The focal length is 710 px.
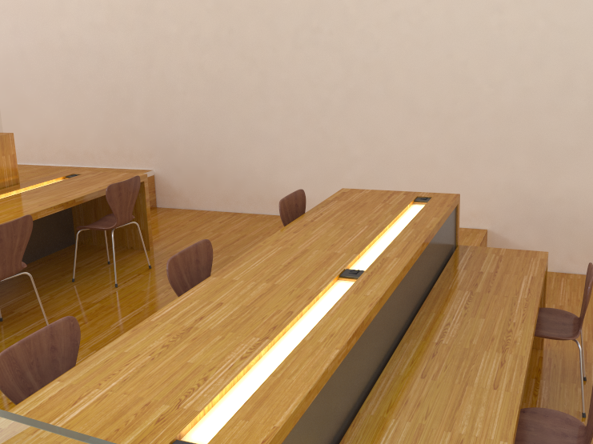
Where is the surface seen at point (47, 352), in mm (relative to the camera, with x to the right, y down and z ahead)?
(-820, 429, 2325)

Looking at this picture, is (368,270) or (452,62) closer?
(368,270)

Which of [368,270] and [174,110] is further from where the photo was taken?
[174,110]

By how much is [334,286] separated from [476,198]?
3169 mm

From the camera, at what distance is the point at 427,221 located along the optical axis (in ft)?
12.5

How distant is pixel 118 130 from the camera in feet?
22.7

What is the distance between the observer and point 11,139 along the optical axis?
5123mm

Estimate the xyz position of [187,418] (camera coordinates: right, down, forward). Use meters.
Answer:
(-0.29, 0.53, 1.92)

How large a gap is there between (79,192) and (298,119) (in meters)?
2.14

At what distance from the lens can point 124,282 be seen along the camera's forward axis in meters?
4.82

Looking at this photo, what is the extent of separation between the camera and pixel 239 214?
658 centimetres

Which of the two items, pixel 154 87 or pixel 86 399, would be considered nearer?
pixel 86 399

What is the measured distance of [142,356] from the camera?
2299mm

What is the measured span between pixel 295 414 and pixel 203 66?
16.1ft

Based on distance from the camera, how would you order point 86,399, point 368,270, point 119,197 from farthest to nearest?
point 119,197, point 368,270, point 86,399

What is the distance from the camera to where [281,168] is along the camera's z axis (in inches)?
251

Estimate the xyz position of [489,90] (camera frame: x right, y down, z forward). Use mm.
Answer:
(1497, -1021, 5539)

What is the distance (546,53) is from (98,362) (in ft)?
14.1

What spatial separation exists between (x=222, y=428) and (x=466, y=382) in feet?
3.95

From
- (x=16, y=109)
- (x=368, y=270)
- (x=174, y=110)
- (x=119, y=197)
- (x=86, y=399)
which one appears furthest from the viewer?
(x=16, y=109)

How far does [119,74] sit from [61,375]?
504 cm

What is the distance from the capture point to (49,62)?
23.0ft

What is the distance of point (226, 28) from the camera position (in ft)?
20.4
